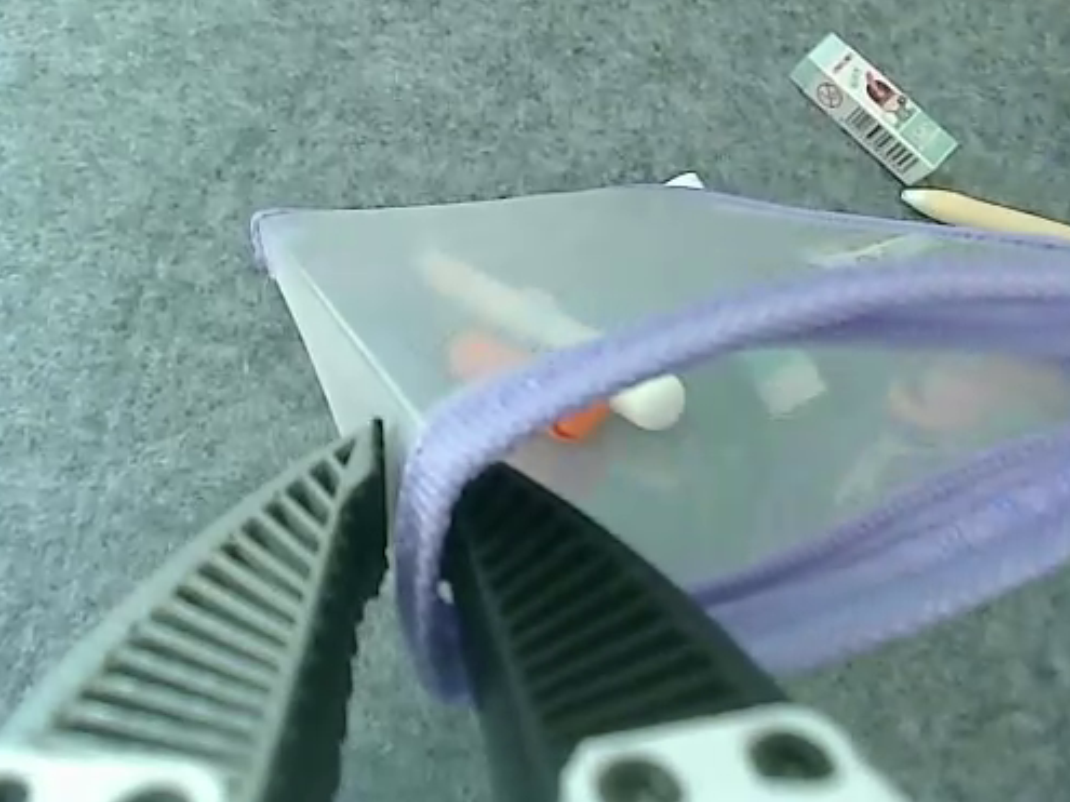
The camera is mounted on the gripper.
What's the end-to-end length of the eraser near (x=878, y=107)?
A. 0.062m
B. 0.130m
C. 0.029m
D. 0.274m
A
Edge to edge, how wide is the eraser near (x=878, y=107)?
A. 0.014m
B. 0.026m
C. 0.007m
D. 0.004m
B
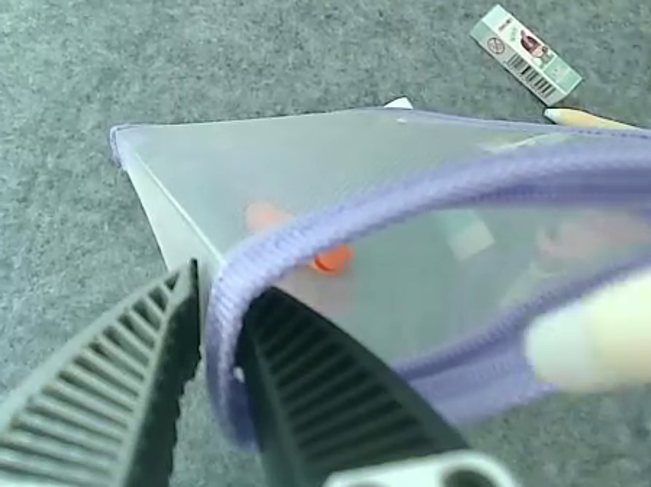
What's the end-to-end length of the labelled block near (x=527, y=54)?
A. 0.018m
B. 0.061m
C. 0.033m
B
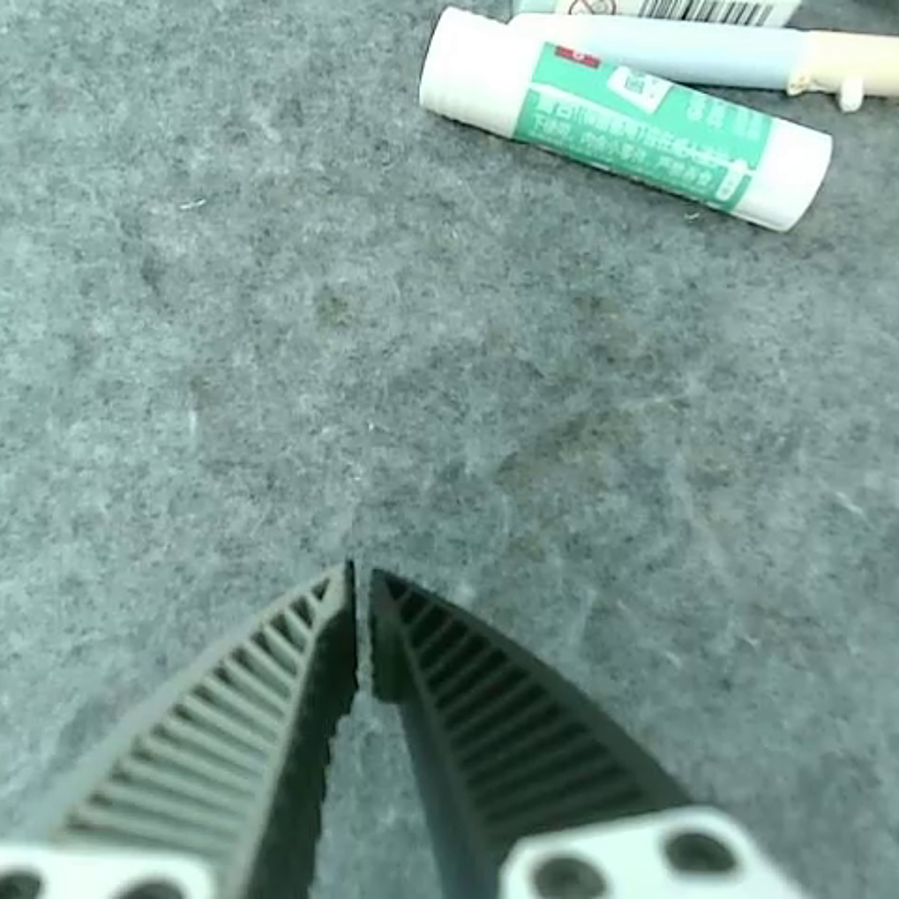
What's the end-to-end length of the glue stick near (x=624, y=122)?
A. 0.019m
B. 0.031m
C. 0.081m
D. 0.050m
C
